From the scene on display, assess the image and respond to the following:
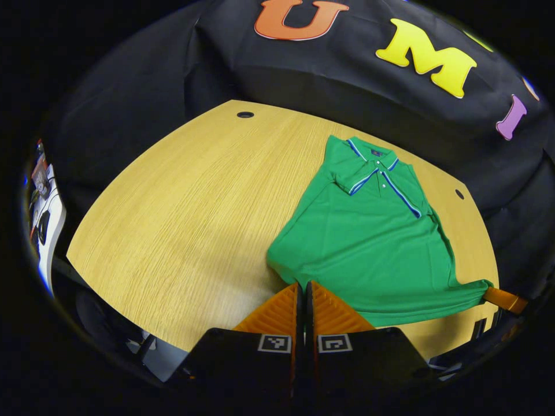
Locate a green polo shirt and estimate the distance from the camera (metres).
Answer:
(369, 242), 0.258 metres

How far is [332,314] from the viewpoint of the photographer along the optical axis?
3.67 inches

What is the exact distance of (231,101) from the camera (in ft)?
1.891

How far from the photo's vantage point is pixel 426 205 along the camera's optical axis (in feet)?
1.087

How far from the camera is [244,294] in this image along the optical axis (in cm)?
19.8

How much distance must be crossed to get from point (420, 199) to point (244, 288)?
42.6 cm

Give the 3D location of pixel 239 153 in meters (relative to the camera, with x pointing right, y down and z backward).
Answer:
(-0.081, -0.128, -0.365)

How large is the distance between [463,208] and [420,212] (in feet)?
1.051

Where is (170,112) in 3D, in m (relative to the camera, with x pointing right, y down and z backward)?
(-0.437, -0.414, -0.537)

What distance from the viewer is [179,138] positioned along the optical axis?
37.9 cm

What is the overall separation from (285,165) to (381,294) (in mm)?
308

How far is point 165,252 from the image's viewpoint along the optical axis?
215 millimetres

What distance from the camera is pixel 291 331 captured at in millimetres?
80

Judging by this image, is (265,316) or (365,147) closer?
(265,316)

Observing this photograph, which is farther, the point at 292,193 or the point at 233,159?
the point at 233,159

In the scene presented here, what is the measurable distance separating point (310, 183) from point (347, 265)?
6.84 inches

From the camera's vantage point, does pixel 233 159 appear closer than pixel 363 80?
Yes

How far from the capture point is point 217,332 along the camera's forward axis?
0.070 meters

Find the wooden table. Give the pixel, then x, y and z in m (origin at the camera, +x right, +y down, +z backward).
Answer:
(186, 214), at (-0.139, 0.011, -0.257)
